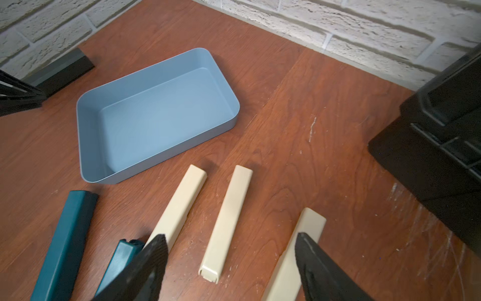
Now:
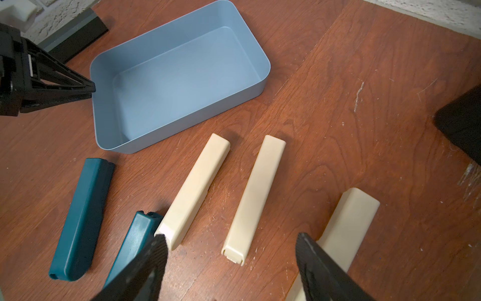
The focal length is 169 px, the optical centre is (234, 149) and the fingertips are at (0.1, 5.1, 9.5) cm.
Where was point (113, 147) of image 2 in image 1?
[99, 179]
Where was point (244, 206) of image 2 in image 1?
[218, 228]
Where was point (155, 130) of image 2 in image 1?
[141, 162]
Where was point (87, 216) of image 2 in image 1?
[69, 248]
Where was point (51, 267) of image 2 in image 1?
out of view
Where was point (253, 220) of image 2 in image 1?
[226, 240]
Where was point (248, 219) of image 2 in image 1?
[222, 239]
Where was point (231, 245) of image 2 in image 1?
[207, 265]
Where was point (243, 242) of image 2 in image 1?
[218, 261]
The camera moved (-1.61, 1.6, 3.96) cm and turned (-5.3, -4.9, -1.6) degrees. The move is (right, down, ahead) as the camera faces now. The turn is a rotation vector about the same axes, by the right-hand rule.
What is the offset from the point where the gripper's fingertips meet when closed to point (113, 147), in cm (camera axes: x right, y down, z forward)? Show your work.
In image 1: (99, 179)
Lens distortion: small, but non-square pixels can throw off triangulation
Depth ≈ 25.7 cm
Right of the camera = (x - centre x) · depth / focal length = (113 - 234) · 25.7 / 169 = -18.4 cm
Down from the camera = (y - centre y) · depth / focal length = (147 - 149) · 25.7 / 169 = -0.3 cm
From the fingertips = (right, down, depth) - fingertips = (-18.4, -0.3, 25.7) - (0.1, 5.1, 9.5) = (-18.5, -5.4, 16.2) cm
Between the fingers? no
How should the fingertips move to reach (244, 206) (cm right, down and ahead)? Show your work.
In image 1: (218, 228)
Lens distortion: small
Corrected for the turn = (218, 228) rotated by (5.3, 4.9, 1.6) degrees = (231, 209)
Disparity in x = 231 - 244 = -13 px
Pixels from centre = 231 - 234 = -3 px
Depth = (focal length · move right - pixels from centre · move ahead) / disparity = (169 · (-1.61) - (-3) · 3.96) / (-13) = (-272.09 - (-11.88)) / (-13) = -260.21 / (-13) = 20.0 cm
Right of the camera ≈ 1.1 cm
Down from the camera ≈ 6.3 cm
From the fingertips = (right, down, depth) - fingertips = (1.1, 6.3, 20.0) - (0.1, 5.1, 9.5) = (1.0, 1.2, 10.5) cm
Between the fingers? no
